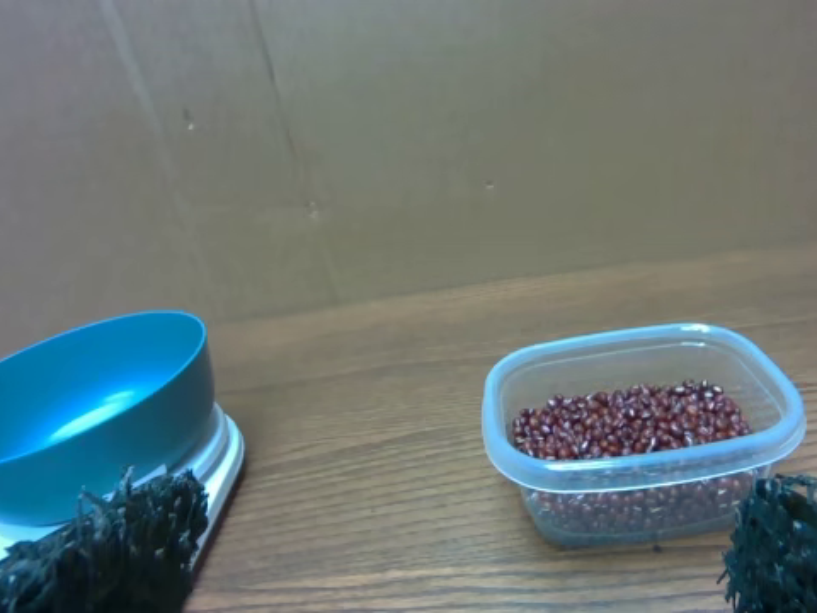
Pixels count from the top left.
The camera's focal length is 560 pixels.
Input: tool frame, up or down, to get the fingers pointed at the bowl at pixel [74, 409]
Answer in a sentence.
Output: To aim directly at the bowl at pixel [74, 409], the end effector must shift, in its own frame, down.
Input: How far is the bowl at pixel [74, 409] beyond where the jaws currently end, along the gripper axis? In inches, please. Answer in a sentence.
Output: In the pointing direction, the distance still to close between the jaws and the bowl at pixel [74, 409] is 10 inches.
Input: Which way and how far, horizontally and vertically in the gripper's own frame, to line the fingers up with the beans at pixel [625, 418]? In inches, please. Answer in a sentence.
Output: Aligning the claw with the beans at pixel [625, 418] in the tool frame takes 3 inches to the right and 5 inches down.
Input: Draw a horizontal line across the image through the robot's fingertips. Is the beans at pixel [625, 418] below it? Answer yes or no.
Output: No.
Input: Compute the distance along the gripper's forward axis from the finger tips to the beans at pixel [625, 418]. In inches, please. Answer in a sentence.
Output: Along the tool axis, the beans at pixel [625, 418] sits beyond the tool tip by 8 inches.
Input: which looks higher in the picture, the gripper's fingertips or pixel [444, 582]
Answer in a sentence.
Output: In the picture, the gripper's fingertips appear higher than pixel [444, 582].
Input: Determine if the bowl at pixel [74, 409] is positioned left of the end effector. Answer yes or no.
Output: Yes.
